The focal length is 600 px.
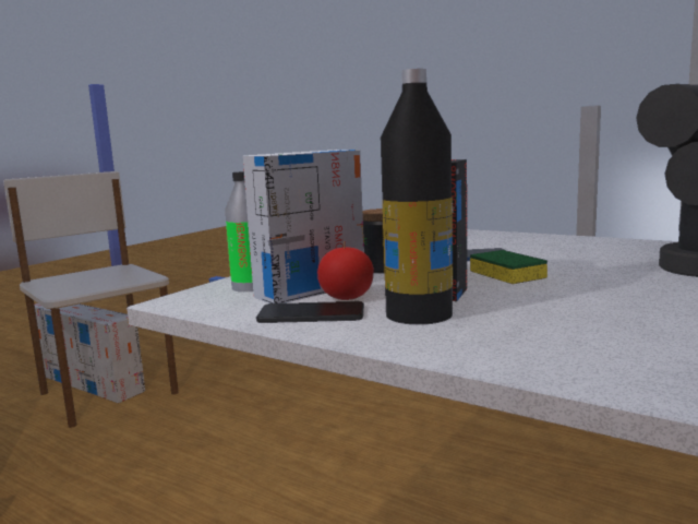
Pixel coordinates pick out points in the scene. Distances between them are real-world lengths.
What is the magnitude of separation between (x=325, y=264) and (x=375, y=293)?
0.103m

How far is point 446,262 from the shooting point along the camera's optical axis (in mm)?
752

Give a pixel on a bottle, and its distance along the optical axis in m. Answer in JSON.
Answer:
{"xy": [417, 207], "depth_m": 0.724}

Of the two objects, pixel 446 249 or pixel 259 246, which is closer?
pixel 446 249

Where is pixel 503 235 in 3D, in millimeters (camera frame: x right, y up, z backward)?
(348, 60, -1356)

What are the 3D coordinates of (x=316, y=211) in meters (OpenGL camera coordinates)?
(-0.048, 0.075, -0.891)

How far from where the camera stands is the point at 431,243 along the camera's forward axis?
2.410 ft

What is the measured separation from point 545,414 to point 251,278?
1.745 ft

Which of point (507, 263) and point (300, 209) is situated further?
point (507, 263)

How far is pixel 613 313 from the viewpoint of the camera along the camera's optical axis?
2.508ft

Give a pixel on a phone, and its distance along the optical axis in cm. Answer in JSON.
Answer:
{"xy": [311, 312], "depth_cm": 79.8}

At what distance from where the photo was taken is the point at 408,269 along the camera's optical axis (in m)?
0.742

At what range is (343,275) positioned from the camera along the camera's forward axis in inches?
33.14

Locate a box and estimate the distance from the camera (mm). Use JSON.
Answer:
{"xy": [300, 217], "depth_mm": 875}

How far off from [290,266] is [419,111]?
0.299 m

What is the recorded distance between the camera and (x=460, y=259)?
0.858m

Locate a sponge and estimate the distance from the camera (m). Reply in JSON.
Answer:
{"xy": [508, 266], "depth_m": 0.928}

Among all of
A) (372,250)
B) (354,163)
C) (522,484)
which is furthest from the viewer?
(522,484)

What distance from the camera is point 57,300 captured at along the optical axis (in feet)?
6.579

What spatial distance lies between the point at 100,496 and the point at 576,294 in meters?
1.442

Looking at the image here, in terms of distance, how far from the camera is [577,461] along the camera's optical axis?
174.8 centimetres
